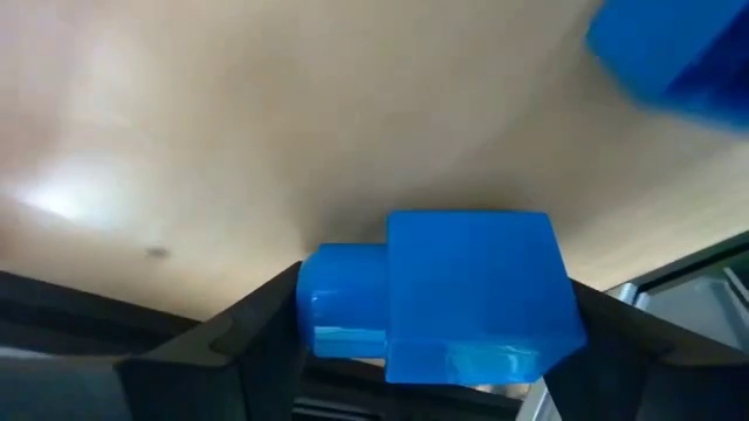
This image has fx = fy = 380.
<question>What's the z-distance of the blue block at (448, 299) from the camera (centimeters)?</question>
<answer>Roughly 7.3 cm</answer>
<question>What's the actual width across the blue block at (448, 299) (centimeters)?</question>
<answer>Roughly 3.8 cm</answer>
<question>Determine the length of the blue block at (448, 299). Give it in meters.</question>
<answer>Roughly 0.056 m</answer>
